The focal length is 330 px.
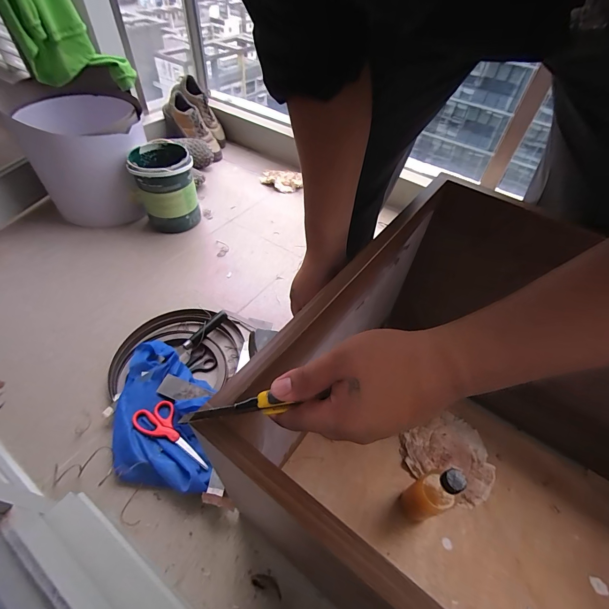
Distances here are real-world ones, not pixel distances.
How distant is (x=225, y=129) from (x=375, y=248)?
1.29m

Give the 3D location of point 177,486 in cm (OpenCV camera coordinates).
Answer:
(-22.1, 31.5, 56.7)

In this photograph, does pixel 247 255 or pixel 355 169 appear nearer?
pixel 355 169

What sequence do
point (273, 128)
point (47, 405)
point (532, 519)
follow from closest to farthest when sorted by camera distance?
point (532, 519) < point (47, 405) < point (273, 128)

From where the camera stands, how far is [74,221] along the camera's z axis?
3.391ft

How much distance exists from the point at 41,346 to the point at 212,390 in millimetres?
439

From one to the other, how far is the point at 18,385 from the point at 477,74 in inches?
41.47

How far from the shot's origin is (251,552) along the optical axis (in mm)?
545

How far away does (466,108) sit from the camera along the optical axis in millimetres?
549

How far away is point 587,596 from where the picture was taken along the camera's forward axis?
53.4 centimetres

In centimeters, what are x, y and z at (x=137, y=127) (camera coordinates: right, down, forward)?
(-49.2, -52.1, 96.1)

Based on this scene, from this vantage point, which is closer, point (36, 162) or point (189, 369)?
point (189, 369)

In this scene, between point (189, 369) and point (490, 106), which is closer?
point (490, 106)

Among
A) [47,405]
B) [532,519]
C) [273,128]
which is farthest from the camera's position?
[273,128]

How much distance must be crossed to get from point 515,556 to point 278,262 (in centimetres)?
83.7

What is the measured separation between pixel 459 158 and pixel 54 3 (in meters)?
1.06

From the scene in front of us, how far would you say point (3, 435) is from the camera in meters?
0.62

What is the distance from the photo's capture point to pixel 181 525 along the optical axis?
56.3 cm

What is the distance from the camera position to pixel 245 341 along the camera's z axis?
30.67 inches

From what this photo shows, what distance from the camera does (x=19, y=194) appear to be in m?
0.99

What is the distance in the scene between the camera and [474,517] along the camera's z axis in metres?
0.59

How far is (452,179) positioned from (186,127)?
1108 millimetres

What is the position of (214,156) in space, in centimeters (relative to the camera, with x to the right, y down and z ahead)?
(-35.8, -58.8, 129.4)
